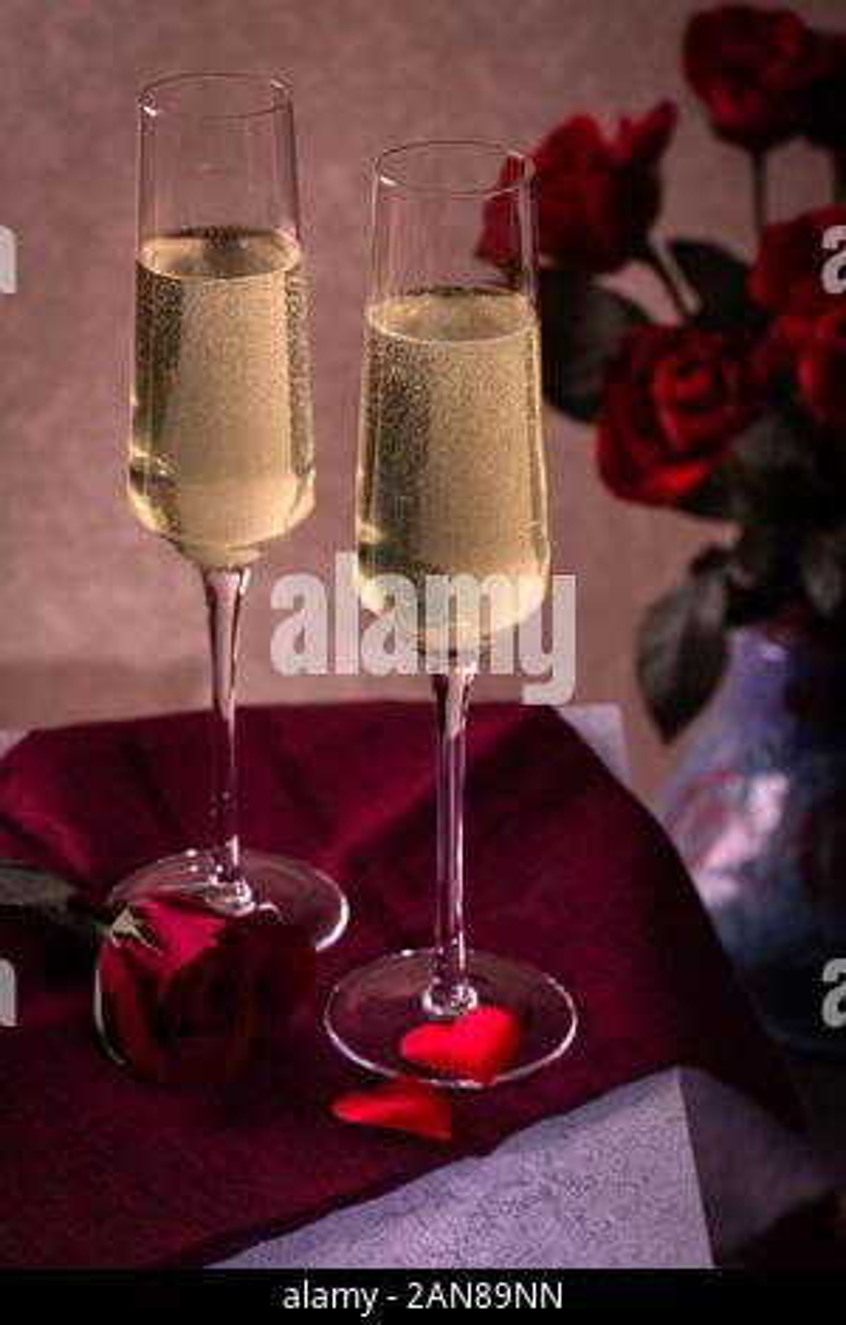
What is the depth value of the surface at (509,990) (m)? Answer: I'd say 0.916 metres.
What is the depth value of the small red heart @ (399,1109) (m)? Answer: I'd say 0.847 metres.
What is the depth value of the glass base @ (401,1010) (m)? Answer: I'd say 0.902 metres.
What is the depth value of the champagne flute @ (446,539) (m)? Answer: I'd say 0.835 metres.
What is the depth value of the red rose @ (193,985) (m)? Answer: I'd say 0.835 metres.
